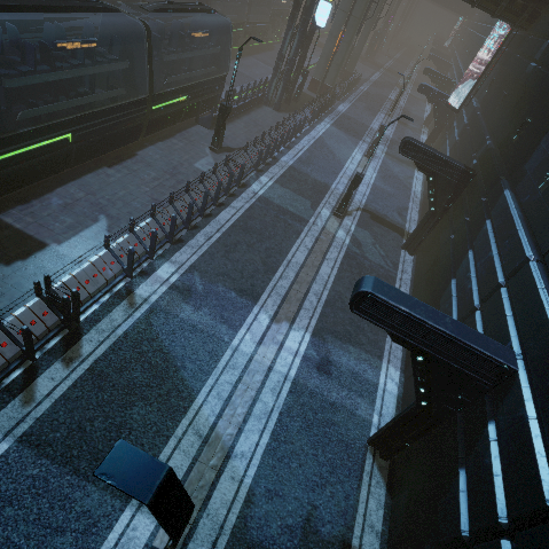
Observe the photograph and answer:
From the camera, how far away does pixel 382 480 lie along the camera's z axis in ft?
32.2

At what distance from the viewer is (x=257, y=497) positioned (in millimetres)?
8432

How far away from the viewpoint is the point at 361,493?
9351 millimetres

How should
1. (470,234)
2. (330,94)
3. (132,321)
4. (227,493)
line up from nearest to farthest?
(227,493) < (132,321) < (470,234) < (330,94)

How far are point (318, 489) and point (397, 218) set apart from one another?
56.9ft

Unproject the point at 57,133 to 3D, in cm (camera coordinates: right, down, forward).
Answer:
(-768, -495, 1343)

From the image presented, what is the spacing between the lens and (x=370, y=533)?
28.5ft

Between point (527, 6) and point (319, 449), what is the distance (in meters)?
25.5

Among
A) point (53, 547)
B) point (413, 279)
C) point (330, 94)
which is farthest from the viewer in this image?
point (330, 94)

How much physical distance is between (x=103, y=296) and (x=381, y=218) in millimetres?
16090

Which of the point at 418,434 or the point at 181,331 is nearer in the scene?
the point at 418,434

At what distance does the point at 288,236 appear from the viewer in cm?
1697

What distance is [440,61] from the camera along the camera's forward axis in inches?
2139

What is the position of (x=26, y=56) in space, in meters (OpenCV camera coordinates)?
(-7.73, -6.75, 11.98)

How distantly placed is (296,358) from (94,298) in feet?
21.2

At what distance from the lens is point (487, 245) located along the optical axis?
11.7 m

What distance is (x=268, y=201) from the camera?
1868cm

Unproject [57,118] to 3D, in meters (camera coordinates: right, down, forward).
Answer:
(-7.57, -5.40, 13.27)

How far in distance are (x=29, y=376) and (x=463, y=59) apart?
5595cm

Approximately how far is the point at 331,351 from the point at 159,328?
5830 millimetres

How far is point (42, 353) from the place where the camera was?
923cm

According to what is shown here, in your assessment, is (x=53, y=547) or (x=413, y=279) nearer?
(x=53, y=547)
